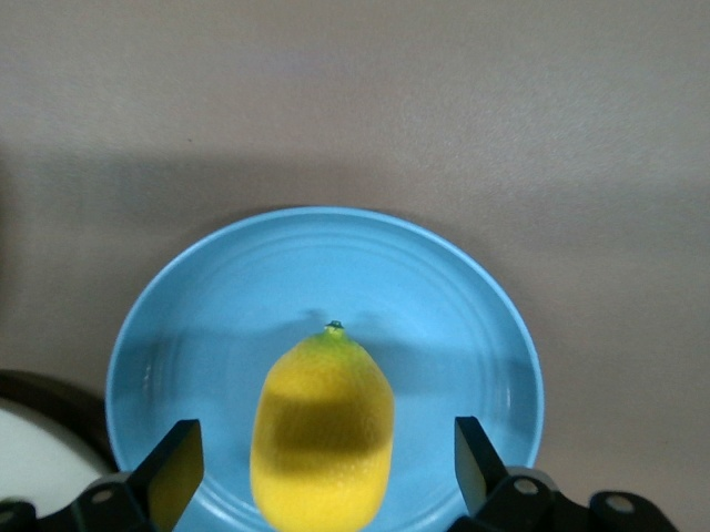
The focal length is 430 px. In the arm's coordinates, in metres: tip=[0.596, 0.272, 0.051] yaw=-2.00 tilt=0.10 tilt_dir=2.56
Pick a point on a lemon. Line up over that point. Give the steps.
Lemon: pixel (324, 427)
Spot straight below the gripper: (329, 423)
Offset right in the image ≈ 0.000 m
Offset up in the image ≈ 0.005 m
Image right, in the arm's axes = (cos(yaw), sin(yaw)) = (cos(-2.00), sin(-2.00)) = (-0.416, -0.909)
Image up, in the arm's axes = (-sin(yaw), cos(yaw)) = (0.909, -0.416)
Move = offset right × image right + offset up × image up = 0.000 × (-0.416, -0.909) + 0.005 × (0.909, -0.416) = (0.005, -0.002) m
Goal = tip + move = (0.596, 0.272) + (0.005, -0.002) = (0.601, 0.270) m
Distance to move = √(0.005² + (-0.002)²) = 0.005 m
Lined up already (within 0.02 m)? 0.005 < 0.02, so yes
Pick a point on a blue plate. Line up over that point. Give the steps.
Blue plate: pixel (260, 285)
Spot straight below the gripper: (329, 423)
Offset right in the image ≈ -0.032 m
Offset up in the image ≈ 0.045 m
Image right, in the arm's axes = (cos(yaw), sin(yaw)) = (cos(-2.00), sin(-2.00)) = (-0.416, -0.909)
Image up, in the arm's axes = (-sin(yaw), cos(yaw)) = (0.909, -0.416)
Move = offset right × image right + offset up × image up = -0.032 × (-0.416, -0.909) + 0.045 × (0.909, -0.416) = (0.054, 0.010) m
Goal = tip + move = (0.596, 0.272) + (0.054, 0.010) = (0.650, 0.282) m
Distance to move = √(0.054² + 0.010²) = 0.055 m
Lined up already (within 0.02 m)? 0.055 ≥ 0.02, so no
